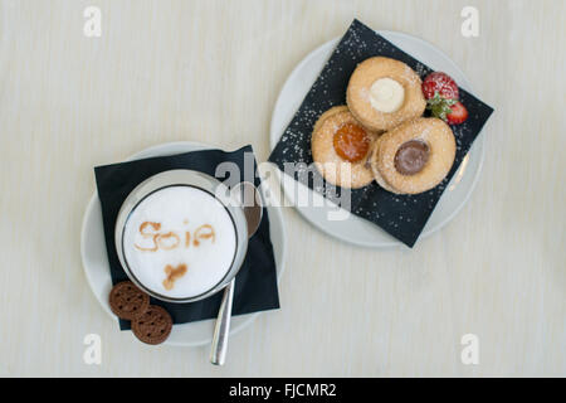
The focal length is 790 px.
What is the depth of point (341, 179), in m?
0.58
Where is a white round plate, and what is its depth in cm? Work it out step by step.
Location: (356, 223)
Edge pixels: (306, 57), (432, 231)
Apparent span = √((432 - 306)² + (231 - 57)²) = 215 px
Actual span ≈ 15.9 cm
Depth = focal length · actual span / apparent span = 790 · 15.9 / 215 = 58.4 cm
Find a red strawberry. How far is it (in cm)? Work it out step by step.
Location: (440, 86)
Edge pixels: (423, 82), (458, 91)
Apparent span = √((458 - 423)² + (91 - 82)²) = 36 px
Actual span ≈ 2.7 cm
Depth = focal length · actual span / apparent span = 790 · 2.7 / 36 = 59.2 cm
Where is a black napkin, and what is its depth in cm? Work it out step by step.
Location: (335, 93)
Edge pixels: (330, 58), (420, 232)
Apparent span = √((420 - 330)² + (232 - 58)²) = 196 px
Actual span ≈ 14.5 cm
Depth = focal length · actual span / apparent span = 790 · 14.5 / 196 = 58.4 cm
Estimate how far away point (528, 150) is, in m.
0.62
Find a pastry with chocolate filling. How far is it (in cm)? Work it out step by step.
Location: (414, 156)
Edge pixels: (375, 178), (452, 134)
Apparent span = √((452 - 375)² + (178 - 134)²) = 89 px
Actual span ≈ 6.4 cm
Depth = focal length · actual span / apparent span = 790 · 6.4 / 89 = 56.8 cm
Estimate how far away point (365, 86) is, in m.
0.57
